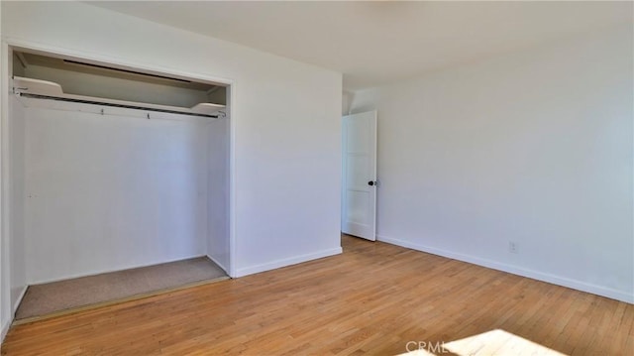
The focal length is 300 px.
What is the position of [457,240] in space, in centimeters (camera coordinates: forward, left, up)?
(405, -186, -83)

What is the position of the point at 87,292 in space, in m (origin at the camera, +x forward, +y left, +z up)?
(2.92, 2.19, -1.09)

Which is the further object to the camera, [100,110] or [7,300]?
[100,110]

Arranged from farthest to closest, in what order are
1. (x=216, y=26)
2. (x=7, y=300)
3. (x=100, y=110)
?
1. (x=100, y=110)
2. (x=216, y=26)
3. (x=7, y=300)

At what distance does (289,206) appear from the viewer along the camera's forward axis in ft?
12.4

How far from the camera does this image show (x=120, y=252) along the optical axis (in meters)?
3.58

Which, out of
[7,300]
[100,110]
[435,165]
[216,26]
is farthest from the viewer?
[435,165]

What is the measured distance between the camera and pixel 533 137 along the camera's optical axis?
3344mm

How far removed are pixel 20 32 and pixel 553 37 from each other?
462 cm

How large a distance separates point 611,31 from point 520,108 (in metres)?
0.95

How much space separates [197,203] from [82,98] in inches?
67.5

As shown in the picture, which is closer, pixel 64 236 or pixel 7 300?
pixel 7 300

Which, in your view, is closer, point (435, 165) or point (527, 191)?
point (527, 191)

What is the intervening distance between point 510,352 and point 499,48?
297cm

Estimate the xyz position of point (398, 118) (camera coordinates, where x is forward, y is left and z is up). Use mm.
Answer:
(4703, -1261, 917)

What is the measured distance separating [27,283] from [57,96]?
189cm

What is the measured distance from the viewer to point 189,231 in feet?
13.4

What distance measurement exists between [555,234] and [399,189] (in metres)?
1.99

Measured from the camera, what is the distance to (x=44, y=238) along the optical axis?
10.3 ft

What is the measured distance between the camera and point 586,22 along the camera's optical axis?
8.97 feet

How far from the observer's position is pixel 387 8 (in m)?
2.49

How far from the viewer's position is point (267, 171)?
358 cm

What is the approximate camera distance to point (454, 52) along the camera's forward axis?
11.3ft
